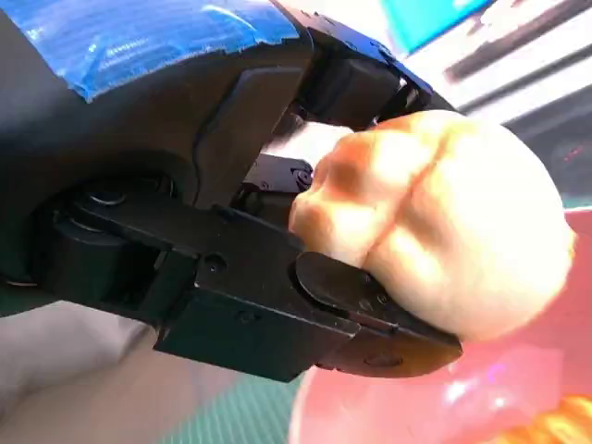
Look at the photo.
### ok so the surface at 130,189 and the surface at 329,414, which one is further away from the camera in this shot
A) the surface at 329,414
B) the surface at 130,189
A

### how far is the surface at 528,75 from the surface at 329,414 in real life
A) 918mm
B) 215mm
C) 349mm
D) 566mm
A

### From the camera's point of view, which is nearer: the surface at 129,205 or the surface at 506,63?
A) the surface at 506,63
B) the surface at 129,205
B

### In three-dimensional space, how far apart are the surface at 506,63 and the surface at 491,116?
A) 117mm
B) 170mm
A

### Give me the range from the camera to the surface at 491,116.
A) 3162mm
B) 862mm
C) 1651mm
B

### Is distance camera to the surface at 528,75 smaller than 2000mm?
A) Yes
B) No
A

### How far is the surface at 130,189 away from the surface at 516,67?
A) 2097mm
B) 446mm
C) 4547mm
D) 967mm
D

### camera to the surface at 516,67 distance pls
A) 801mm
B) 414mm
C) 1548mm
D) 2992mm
A

